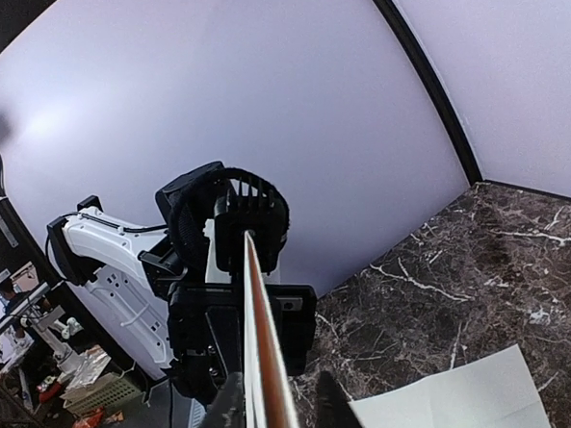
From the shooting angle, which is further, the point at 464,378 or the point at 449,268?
the point at 449,268

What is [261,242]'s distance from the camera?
0.586ft

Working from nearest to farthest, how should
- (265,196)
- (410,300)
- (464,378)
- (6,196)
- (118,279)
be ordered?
1. (265,196)
2. (464,378)
3. (118,279)
4. (410,300)
5. (6,196)

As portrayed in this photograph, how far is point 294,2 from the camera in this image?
0.625m

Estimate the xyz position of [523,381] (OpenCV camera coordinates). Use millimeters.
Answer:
(277, 192, 279)

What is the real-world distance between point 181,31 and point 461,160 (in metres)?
0.728

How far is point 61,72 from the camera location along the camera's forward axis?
0.571 m

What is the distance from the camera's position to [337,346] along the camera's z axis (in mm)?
539

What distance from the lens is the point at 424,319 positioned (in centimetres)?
47.3

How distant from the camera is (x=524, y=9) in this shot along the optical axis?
353 mm

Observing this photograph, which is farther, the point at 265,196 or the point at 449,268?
the point at 449,268

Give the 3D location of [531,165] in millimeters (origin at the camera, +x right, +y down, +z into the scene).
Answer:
(510, -101, 550)

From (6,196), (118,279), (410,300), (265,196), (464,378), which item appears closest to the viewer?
(265,196)

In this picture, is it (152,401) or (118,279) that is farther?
(152,401)

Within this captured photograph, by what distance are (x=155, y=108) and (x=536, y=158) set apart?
0.787m

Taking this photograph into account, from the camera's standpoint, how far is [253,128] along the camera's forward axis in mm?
667

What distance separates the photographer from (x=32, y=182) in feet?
1.991

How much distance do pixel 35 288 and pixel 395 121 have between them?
1037 mm

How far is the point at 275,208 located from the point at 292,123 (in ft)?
1.783

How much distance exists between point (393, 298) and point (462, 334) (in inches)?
6.92

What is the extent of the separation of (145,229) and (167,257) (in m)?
0.063

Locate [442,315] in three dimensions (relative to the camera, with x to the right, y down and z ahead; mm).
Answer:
(244, 157, 457)

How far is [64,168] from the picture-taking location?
0.616m
